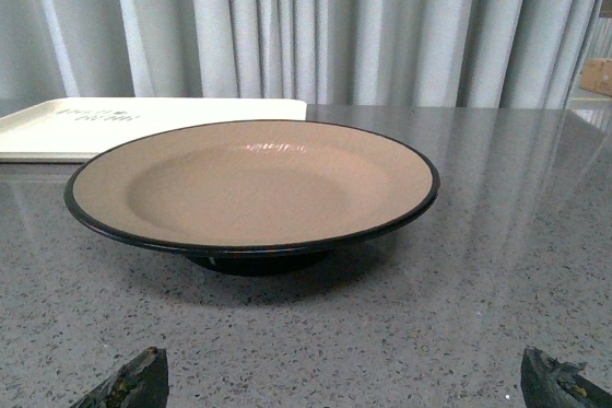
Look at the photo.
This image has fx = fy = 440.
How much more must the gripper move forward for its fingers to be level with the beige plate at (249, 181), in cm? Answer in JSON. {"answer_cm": 24.6}
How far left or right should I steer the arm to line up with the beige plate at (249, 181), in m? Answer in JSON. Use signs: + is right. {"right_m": -0.047}
